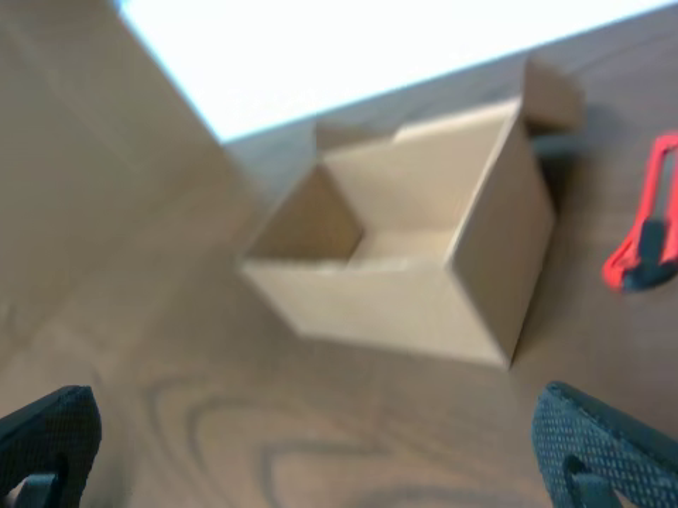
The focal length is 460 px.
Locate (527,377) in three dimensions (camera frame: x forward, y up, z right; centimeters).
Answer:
(28.1, -7.4, 11.2)

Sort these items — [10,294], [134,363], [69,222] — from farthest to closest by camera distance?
1. [69,222]
2. [10,294]
3. [134,363]

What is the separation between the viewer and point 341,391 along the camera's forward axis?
1.139ft

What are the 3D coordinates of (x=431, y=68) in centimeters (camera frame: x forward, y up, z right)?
(68.6, 27.6, 13.6)

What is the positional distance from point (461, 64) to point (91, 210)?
73.2 centimetres

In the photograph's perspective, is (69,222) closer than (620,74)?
No

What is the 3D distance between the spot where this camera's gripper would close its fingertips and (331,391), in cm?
26.7

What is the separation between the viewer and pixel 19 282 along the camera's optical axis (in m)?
0.805

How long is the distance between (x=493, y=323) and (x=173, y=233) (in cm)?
66.2

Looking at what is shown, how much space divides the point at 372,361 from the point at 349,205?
172 millimetres

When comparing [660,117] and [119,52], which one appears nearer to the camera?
[660,117]

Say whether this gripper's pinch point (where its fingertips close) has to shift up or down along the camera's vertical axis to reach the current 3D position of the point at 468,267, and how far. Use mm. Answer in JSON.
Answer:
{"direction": "up", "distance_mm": 27}

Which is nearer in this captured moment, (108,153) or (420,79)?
(420,79)

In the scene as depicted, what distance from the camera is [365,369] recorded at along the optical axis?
1.151ft

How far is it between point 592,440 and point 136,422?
476 mm

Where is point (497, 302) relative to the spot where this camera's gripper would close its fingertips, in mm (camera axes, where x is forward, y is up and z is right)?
(184, 5, 100)

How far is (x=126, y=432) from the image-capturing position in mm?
453

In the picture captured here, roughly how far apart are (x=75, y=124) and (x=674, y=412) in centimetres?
98.5

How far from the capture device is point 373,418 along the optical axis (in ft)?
1.036

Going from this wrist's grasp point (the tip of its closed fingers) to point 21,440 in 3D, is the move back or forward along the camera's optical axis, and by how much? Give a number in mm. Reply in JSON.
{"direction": "back", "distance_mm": 24}

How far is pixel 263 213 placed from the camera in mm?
657

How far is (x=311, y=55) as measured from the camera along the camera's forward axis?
78.0 centimetres

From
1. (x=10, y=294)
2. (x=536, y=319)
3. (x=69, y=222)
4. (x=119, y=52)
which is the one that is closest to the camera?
(x=536, y=319)

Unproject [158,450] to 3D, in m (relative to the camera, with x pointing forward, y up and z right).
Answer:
(0.407, -0.180, -0.164)

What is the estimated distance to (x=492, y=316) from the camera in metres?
0.274

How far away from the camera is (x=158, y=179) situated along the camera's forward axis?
98.5 centimetres
